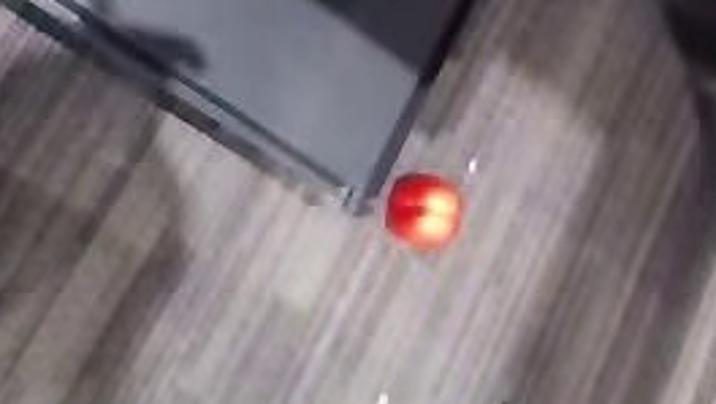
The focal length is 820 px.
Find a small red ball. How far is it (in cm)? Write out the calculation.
Position in the image: (427, 207)
Endpoints: (383, 212), (465, 212)
Apparent size = 465 - 383 = 82 px
Physical size ≈ 6.4 cm
Distance = focal length · physical size / apparent size = 820 · 6.4 / 82 = 64.0 cm
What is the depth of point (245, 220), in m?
0.64
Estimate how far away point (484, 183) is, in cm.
72.0
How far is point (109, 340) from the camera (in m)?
0.60
